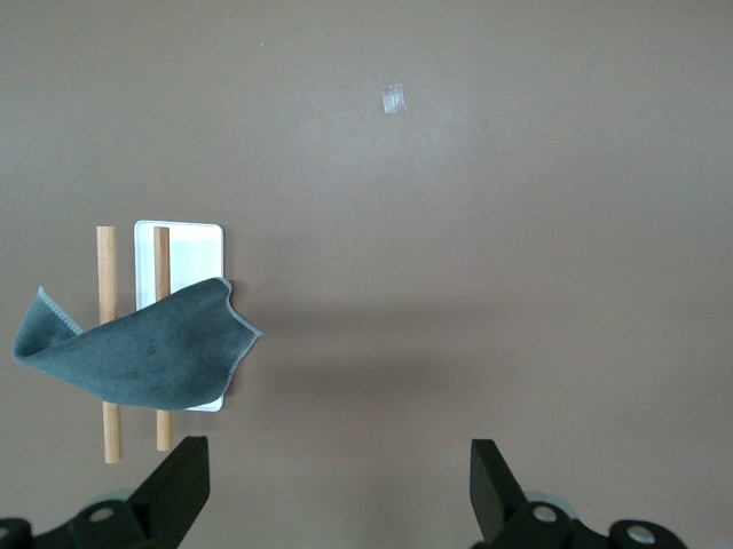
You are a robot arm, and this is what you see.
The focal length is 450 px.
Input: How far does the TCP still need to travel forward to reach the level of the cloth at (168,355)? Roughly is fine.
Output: 28 cm.
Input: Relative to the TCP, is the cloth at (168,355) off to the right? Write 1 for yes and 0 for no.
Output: 0
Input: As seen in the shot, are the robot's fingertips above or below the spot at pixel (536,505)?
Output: Above.
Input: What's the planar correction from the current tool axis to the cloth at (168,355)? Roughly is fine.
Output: Left 19 cm and down 4 cm.
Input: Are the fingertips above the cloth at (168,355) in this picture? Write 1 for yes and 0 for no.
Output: 0.
